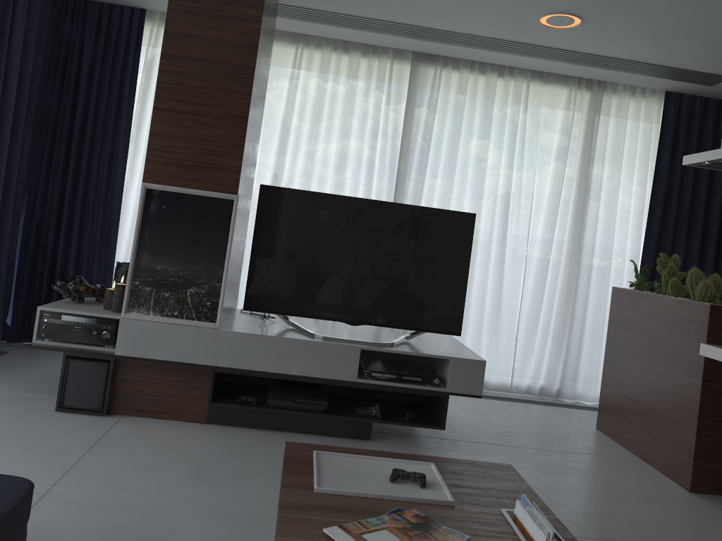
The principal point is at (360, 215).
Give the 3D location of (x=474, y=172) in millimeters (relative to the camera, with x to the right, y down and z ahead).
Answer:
(897, -339, 4935)

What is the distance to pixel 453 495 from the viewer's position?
1857 millimetres

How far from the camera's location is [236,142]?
3294 millimetres

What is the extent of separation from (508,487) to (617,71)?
3.59 meters

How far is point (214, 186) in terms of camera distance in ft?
10.8

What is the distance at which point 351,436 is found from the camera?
3.31 meters

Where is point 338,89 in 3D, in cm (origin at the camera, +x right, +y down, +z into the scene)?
(-18, -99, 488)

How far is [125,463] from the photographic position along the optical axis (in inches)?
103

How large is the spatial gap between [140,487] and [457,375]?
64.9 inches

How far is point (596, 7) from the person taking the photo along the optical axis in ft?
11.7

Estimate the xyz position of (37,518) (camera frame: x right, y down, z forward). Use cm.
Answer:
(-108, 101, 208)

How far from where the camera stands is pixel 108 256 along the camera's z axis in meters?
4.59

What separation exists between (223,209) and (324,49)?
6.73ft

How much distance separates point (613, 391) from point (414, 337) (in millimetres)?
1446

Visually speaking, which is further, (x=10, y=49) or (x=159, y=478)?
(x=10, y=49)

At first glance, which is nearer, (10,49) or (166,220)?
(166,220)

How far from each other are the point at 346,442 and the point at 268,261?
1.04 meters

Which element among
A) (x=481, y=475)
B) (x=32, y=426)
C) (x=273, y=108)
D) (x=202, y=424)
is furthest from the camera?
(x=273, y=108)

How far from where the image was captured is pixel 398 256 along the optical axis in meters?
3.51

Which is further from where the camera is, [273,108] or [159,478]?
[273,108]

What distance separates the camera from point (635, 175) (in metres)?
5.06

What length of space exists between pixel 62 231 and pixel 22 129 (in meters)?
0.76

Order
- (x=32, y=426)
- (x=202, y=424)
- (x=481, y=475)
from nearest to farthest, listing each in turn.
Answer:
(x=481, y=475), (x=32, y=426), (x=202, y=424)
